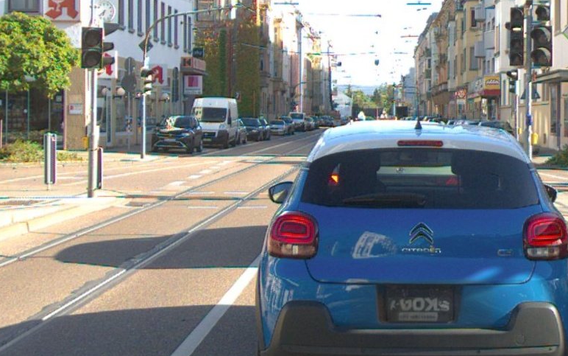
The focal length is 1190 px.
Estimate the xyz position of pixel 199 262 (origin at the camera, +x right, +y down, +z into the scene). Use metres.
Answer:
(-0.89, 0.85, 12.91)

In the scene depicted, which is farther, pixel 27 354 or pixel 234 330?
pixel 234 330

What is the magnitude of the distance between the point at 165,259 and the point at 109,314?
144 inches

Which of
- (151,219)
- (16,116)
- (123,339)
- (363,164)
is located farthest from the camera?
(16,116)

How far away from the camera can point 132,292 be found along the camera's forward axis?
426 inches

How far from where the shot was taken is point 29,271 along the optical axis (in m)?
12.3

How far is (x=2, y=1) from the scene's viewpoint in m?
49.0

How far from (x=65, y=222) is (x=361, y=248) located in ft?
40.7

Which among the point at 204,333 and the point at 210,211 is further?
the point at 210,211

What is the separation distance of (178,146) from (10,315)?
42047mm

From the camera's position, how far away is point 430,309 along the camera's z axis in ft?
18.9

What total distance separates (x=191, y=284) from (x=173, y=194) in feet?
43.9

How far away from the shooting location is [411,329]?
577 cm

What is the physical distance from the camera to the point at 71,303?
33.5 ft

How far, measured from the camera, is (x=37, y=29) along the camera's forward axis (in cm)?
4020

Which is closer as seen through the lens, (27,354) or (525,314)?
(525,314)

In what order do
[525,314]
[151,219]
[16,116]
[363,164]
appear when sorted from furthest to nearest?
[16,116] → [151,219] → [363,164] → [525,314]

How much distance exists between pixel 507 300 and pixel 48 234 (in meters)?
11.1

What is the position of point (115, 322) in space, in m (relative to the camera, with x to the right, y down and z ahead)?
(-1.26, 1.04, 9.28)

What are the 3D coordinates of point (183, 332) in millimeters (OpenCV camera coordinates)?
(-702, 1038, 8616)

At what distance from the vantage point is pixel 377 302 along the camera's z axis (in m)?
5.67

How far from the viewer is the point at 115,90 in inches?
2124

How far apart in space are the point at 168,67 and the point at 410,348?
182 feet
